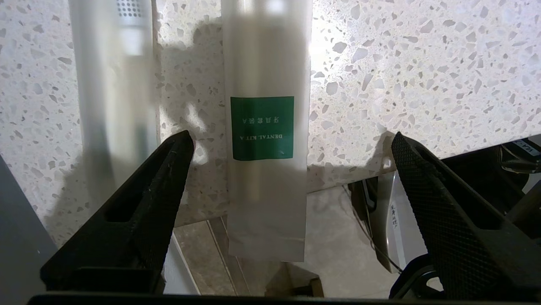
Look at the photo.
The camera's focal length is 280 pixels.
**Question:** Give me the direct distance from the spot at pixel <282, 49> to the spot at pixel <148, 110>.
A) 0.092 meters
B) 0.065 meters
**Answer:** B

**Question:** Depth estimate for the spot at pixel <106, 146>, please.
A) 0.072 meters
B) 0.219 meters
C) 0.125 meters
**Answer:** C

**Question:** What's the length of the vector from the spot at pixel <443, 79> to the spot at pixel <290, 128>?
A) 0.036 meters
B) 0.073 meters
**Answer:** B

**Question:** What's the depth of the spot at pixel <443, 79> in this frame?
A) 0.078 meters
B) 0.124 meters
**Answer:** B

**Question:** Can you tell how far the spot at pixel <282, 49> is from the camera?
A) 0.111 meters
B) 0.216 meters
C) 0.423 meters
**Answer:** A

